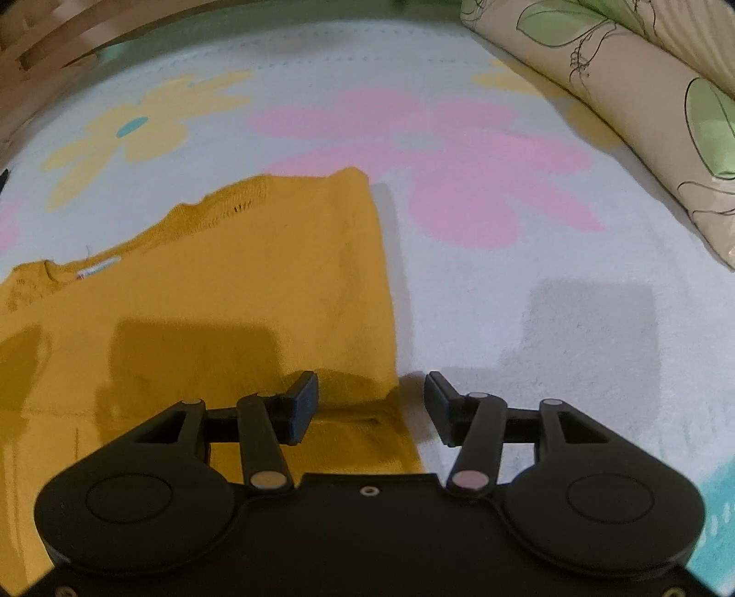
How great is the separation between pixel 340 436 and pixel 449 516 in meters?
0.098

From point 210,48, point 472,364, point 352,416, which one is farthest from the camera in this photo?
point 210,48

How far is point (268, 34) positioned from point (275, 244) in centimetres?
51.9

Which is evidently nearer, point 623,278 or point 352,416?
point 352,416

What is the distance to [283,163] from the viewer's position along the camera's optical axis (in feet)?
0.811

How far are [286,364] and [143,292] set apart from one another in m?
0.103

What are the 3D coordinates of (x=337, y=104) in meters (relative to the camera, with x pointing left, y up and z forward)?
(0.029, 0.198, 0.292)

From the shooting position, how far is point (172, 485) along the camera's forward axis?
2.00 inches

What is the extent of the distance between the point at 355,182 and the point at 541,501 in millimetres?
195

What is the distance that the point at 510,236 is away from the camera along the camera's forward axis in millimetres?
208

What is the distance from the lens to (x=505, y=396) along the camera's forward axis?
0.157 meters

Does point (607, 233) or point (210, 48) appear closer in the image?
point (607, 233)

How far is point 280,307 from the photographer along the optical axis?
16.4 cm

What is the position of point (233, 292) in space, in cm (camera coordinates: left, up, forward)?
(6.9, 0.8, 16.8)

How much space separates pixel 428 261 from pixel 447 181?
0.253 feet

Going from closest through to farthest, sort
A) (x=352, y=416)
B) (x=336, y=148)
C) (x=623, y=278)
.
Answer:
(x=352, y=416) → (x=623, y=278) → (x=336, y=148)

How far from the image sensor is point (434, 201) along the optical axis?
8.74 inches

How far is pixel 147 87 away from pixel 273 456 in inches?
22.97

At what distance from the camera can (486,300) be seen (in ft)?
0.606

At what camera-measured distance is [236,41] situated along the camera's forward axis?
0.431 m

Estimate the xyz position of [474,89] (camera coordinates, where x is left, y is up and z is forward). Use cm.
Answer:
(-11.7, 24.2, 31.2)

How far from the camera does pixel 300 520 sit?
0.049m
